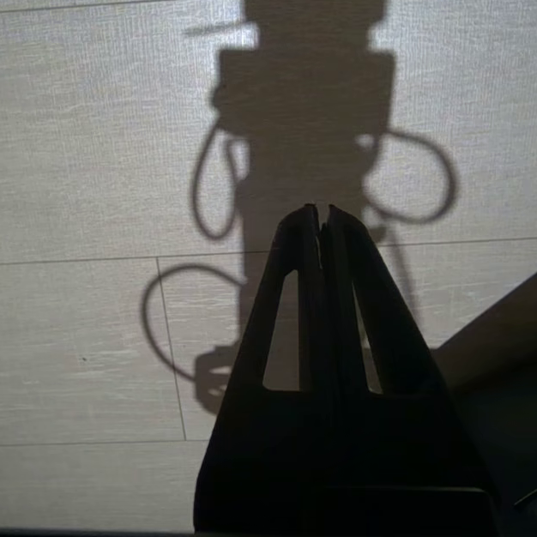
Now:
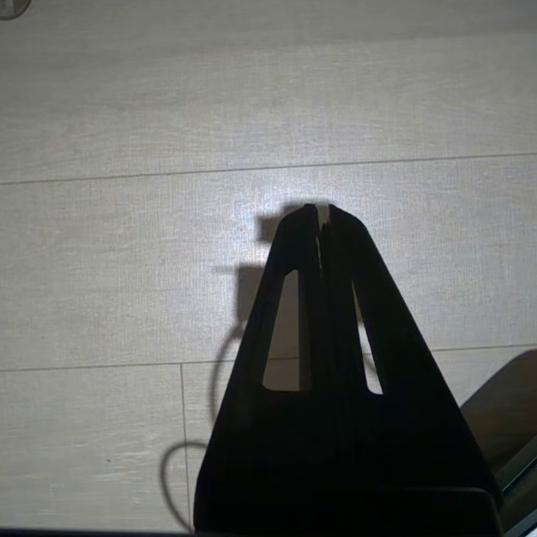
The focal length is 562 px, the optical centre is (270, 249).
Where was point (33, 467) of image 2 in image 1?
[1, 366]
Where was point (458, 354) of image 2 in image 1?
[502, 246]
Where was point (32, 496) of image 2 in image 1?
[5, 393]
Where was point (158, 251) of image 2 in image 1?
[112, 118]
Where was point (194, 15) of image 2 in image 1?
out of view
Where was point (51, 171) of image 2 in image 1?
out of view
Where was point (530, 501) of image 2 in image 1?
out of view
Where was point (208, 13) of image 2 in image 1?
out of view
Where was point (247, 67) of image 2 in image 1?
out of view
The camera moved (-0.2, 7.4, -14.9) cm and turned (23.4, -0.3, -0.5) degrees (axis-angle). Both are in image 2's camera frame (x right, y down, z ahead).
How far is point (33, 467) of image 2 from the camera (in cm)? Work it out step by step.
Match in image 1: (1, 366)
Lens distortion: small
With the camera's turn undone = (1, 366) rotated by (-23.4, 0.3, 0.5) degrees = (-50, 641)
Parallax in y = 641 − 467 = 174 px
Pixels from centre = 641 − 249 = 392 px
Depth = (focal length × move down − pixels from centre × move ahead) / parallax = (562 × 7.4 − 392 × (-14.9)) / 174 = (4158.8 − (-5840.8)) / 174 = 9999.6 / 174 = 57.5 cm
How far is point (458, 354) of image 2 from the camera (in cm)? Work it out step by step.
Match in image 1: (502, 246)
Lens distortion: small
With the camera's turn undone = (502, 246) rotated by (-23.4, 0.3, 0.5) degrees = (525, 491)
Parallax in y = 491 − 354 = 137 px
Pixels from centre = 491 − 249 = 242 px
Depth = (focal length × move down − pixels from centre × move ahead) / parallax = (562 × 7.4 − 242 × (-14.9)) / 137 = (4158.8 − (-3605.8)) / 137 = 7764.6 / 137 = 56.7 cm
